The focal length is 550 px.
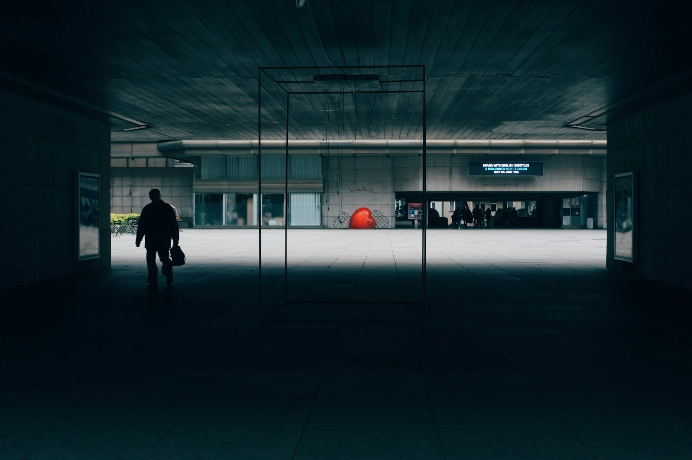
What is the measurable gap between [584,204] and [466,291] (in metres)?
33.3

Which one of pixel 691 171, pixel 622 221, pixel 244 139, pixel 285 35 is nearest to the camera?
pixel 285 35

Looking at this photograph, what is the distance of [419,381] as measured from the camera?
4.50 meters

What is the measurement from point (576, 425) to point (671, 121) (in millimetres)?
9100

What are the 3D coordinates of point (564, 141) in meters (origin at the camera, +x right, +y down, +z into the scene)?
(10.34, -4.17, 25.71)

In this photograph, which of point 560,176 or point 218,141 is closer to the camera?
point 218,141

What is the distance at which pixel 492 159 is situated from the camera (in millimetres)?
35777

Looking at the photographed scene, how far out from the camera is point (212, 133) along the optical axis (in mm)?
19071

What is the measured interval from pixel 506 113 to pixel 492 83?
12.8ft

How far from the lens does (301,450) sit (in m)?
3.23

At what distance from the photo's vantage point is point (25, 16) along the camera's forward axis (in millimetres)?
6734

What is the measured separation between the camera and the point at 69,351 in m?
5.43

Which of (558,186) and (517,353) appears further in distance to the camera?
(558,186)

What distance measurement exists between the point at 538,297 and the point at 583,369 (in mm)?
4186

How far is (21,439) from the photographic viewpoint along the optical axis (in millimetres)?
3378

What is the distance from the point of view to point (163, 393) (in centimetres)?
418

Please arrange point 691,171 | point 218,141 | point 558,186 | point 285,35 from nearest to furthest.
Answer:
point 285,35 < point 691,171 < point 218,141 < point 558,186

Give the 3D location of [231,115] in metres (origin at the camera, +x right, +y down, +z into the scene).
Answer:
(-3.15, -3.14, 15.03)

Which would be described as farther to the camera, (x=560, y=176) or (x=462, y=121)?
(x=560, y=176)

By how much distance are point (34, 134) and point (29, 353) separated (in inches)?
274

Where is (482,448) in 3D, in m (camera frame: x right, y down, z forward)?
(0.81, 1.29, 3.25)

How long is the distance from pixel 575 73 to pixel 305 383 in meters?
7.89

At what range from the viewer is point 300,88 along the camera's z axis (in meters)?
11.8
